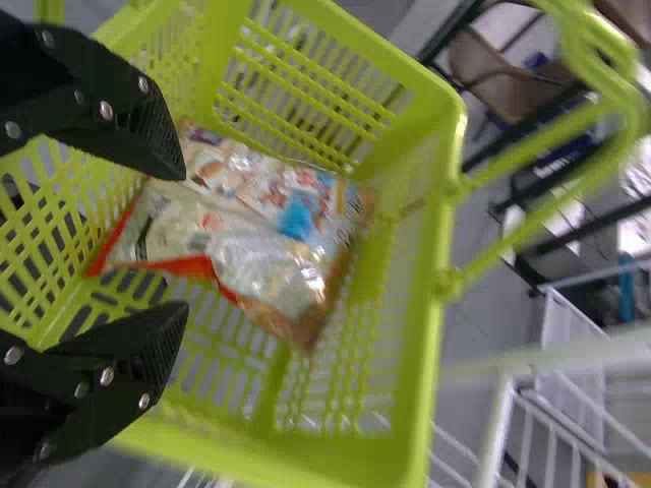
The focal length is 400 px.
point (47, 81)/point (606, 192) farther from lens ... point (606, 192)
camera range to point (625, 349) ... 23 cm
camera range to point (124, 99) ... 12 cm
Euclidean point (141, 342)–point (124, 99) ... 8 cm
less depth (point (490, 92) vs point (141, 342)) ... point (141, 342)
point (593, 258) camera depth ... 223 cm
